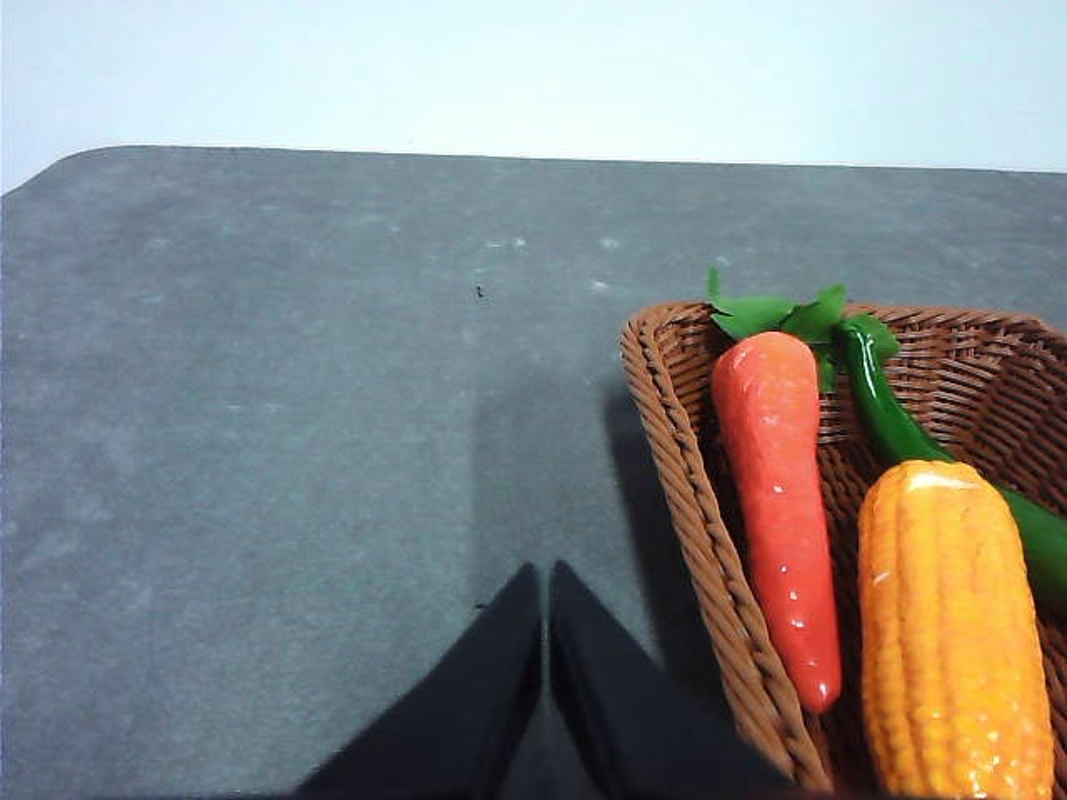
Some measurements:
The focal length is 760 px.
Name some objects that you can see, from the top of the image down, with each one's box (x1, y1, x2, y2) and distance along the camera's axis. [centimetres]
- brown wicker basket: [622, 302, 1067, 800], 33.7 cm
- red carrot: [712, 332, 840, 713], 27.7 cm
- yellow corn cob: [859, 462, 1054, 800], 18.0 cm

